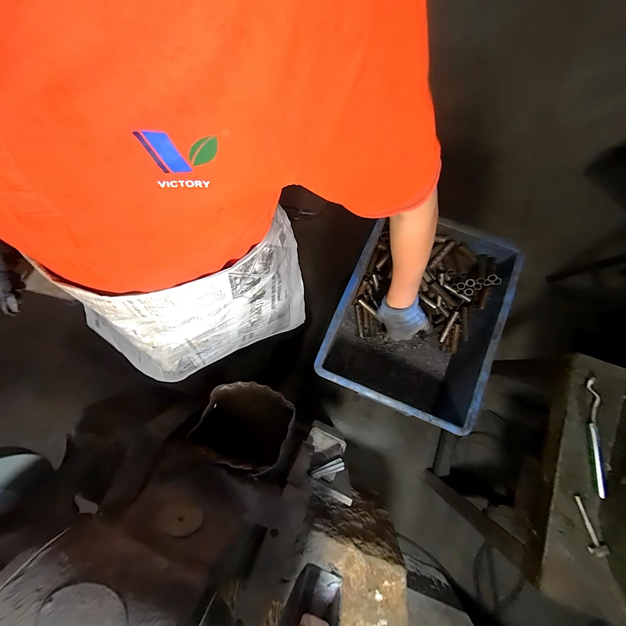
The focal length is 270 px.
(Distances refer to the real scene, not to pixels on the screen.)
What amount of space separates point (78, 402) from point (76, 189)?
2.164m

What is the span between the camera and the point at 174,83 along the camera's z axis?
14.4 centimetres

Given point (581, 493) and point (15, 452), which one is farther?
point (581, 493)

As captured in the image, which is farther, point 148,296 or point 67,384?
point 67,384

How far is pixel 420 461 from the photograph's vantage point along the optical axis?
1.158 m

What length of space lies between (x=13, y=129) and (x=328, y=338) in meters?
0.452

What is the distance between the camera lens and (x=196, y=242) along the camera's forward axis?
0.255 metres

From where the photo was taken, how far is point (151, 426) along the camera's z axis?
568 mm

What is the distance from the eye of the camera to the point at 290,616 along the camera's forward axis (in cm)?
33.0

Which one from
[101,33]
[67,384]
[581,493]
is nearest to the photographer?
[101,33]

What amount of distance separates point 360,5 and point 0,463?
54.3 cm

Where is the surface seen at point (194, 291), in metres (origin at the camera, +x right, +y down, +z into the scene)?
(-0.135, -0.025, 0.311)

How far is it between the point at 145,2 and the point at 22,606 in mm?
438

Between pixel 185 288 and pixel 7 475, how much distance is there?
0.325 meters

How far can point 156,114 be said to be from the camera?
15.2cm

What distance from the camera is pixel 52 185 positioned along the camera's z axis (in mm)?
176

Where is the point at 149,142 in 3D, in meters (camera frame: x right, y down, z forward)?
(-0.098, -0.102, 0.163)

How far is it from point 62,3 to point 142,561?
440mm

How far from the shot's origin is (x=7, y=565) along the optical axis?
0.247m

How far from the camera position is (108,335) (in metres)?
0.596

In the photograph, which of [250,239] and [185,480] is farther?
[185,480]

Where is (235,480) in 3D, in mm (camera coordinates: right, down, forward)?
(-136, 294, 480)

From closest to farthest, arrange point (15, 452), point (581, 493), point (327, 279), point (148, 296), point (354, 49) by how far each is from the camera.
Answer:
point (354, 49), point (148, 296), point (15, 452), point (581, 493), point (327, 279)
